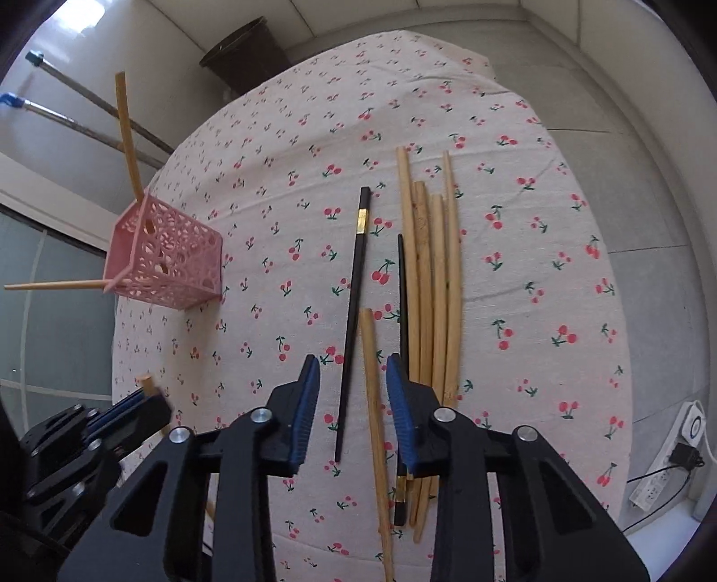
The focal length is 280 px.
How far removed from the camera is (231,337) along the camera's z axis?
8.74 inches

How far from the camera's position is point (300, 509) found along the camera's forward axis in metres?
0.16

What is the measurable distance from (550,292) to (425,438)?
12.9 cm

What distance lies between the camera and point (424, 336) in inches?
6.32

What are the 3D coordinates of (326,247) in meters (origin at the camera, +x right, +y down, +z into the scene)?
(-0.021, -0.037, 0.205)

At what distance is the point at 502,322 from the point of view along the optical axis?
14.8cm

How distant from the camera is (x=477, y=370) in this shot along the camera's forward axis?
0.483 feet

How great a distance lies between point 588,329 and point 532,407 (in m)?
0.06

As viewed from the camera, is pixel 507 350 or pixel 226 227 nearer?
pixel 507 350

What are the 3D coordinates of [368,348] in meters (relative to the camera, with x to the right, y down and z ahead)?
(0.009, 0.033, 0.173)

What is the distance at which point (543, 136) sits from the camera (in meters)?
0.16

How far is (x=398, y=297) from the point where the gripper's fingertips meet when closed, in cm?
6.5

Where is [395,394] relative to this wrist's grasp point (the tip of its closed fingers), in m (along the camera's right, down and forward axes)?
(0.014, 0.000, -0.031)

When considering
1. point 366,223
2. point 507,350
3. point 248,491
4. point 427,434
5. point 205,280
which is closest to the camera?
point 248,491

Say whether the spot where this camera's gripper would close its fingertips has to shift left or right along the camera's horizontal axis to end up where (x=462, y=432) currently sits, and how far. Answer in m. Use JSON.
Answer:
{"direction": "right", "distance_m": 0.030}

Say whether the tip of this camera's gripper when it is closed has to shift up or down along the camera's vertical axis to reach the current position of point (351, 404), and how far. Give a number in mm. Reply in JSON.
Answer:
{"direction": "down", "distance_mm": 34}

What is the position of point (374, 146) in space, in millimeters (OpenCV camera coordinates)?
(18, -128, 212)

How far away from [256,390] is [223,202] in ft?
0.67

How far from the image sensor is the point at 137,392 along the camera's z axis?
0.357 ft

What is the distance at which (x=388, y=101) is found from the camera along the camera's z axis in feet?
0.69

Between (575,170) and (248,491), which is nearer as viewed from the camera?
(248,491)

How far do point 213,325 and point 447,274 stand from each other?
0.21m

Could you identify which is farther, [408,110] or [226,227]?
[226,227]

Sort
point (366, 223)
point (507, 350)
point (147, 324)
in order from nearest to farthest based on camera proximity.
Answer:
point (507, 350) < point (366, 223) < point (147, 324)

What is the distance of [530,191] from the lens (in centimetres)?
15.7

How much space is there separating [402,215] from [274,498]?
240 mm

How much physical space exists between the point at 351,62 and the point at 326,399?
37.5 cm
